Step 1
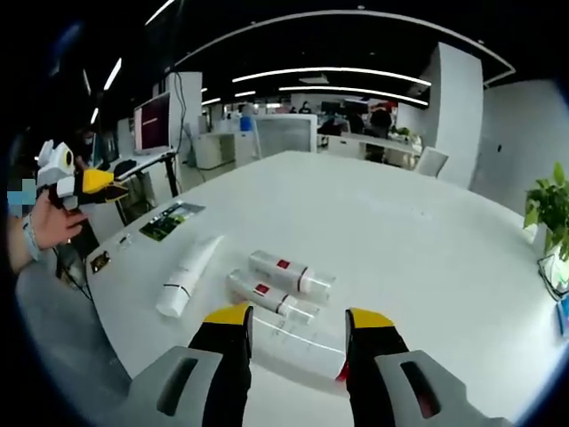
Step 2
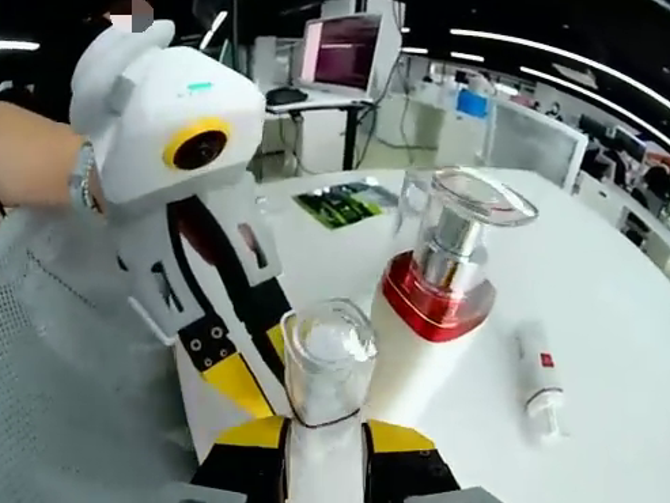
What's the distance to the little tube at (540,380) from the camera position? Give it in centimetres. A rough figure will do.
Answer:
Close to 17 centimeters.
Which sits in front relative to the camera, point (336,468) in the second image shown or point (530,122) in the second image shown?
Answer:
It's point (336,468) in the second image shown.
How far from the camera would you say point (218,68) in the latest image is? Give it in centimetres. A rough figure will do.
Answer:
Somewhere near 9 centimeters.
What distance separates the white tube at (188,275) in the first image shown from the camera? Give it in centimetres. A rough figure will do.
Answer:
Approximately 22 centimeters.
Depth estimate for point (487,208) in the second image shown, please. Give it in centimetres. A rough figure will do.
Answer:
About 7 centimeters from the camera.
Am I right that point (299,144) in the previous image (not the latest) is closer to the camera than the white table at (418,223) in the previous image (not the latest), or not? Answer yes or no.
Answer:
No.
